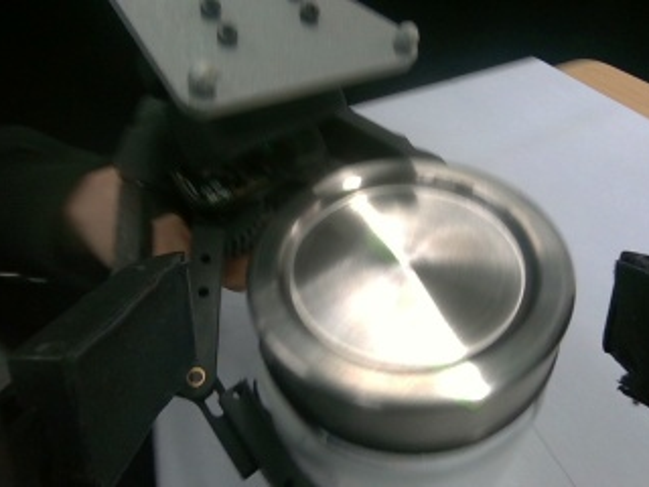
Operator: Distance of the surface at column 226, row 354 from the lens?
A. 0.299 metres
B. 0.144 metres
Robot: A. 0.299 metres
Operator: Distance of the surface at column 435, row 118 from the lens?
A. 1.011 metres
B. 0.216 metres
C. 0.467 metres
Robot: C. 0.467 metres
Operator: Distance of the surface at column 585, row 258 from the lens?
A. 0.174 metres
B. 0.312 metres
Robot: B. 0.312 metres
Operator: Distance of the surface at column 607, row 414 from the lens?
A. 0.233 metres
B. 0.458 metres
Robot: A. 0.233 metres
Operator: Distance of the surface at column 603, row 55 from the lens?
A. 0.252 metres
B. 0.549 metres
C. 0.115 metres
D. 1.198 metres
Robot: D. 1.198 metres
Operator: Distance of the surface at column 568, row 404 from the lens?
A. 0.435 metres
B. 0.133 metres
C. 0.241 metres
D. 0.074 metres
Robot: C. 0.241 metres
